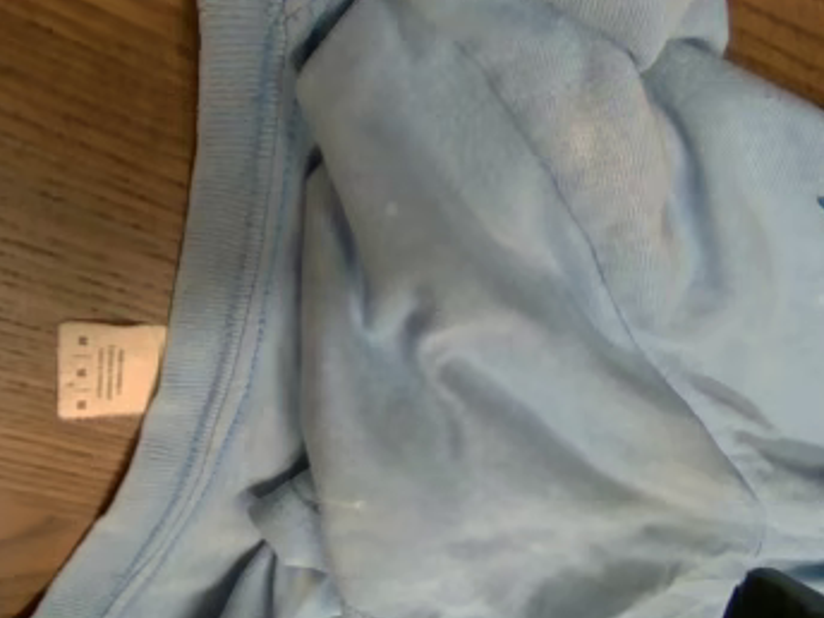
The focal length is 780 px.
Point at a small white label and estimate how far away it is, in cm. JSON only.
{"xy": [94, 374], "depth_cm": 18.7}
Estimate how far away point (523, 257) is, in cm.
17.9
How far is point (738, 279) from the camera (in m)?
0.200
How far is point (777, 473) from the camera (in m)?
0.259
